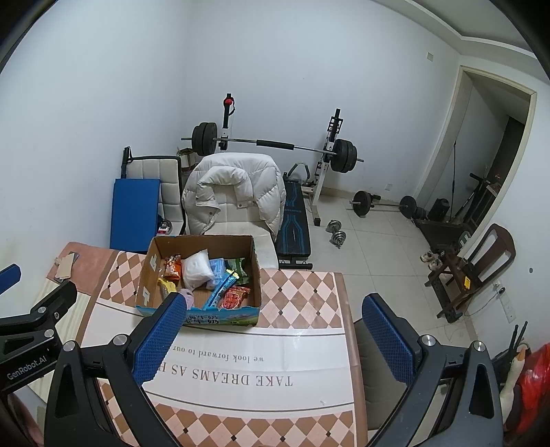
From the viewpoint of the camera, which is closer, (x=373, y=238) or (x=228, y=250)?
(x=228, y=250)

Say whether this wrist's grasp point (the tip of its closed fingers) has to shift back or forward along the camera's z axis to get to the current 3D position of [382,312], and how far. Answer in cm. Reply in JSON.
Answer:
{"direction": "back", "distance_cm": 4.0}

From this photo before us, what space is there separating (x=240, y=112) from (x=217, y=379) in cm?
212.6

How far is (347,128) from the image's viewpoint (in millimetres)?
1974

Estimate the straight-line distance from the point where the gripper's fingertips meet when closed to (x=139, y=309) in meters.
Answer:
0.501

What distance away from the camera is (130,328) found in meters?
0.486

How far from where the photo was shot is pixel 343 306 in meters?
0.660

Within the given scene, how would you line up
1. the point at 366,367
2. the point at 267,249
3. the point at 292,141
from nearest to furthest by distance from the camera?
the point at 366,367, the point at 267,249, the point at 292,141

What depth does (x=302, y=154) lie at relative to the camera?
2.188 meters

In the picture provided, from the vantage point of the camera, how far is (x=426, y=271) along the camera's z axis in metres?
1.838

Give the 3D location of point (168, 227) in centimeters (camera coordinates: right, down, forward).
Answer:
(-65.2, -3.8, 120.8)

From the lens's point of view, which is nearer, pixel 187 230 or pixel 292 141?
pixel 187 230

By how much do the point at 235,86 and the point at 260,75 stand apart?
259 millimetres

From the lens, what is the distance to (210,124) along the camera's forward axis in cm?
166.7

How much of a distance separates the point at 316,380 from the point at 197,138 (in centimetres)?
186.5

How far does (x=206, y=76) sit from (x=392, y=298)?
2.661 metres

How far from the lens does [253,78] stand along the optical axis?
1.615 m

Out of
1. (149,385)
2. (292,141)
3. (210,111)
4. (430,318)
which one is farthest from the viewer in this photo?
(292,141)

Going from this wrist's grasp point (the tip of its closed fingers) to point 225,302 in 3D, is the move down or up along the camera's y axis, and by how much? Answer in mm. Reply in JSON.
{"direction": "down", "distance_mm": 159}

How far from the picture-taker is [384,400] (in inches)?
15.08

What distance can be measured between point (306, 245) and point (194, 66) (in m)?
2.015

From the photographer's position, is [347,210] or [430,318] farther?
[347,210]

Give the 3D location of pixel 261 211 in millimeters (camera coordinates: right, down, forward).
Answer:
(-75, -132, 1251)

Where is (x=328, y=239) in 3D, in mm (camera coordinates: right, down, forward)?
(526, 57, 1982)

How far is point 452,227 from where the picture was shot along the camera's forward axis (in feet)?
8.262

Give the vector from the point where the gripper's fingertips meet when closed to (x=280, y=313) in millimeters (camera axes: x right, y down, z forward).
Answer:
(19, 208, 491)

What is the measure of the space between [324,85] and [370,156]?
0.992 metres
